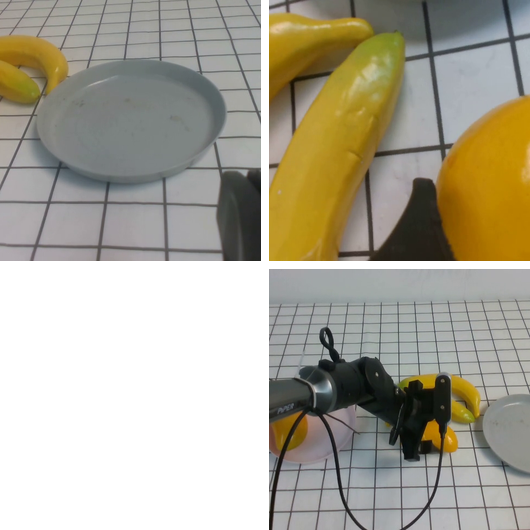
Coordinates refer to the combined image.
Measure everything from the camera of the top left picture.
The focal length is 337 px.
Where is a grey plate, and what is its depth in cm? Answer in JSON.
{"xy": [129, 122], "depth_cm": 35.2}
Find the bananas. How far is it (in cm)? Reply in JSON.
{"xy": [13, 49], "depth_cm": 43.4}
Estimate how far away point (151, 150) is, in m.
0.318
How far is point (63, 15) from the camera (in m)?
0.587
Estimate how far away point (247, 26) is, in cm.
49.2
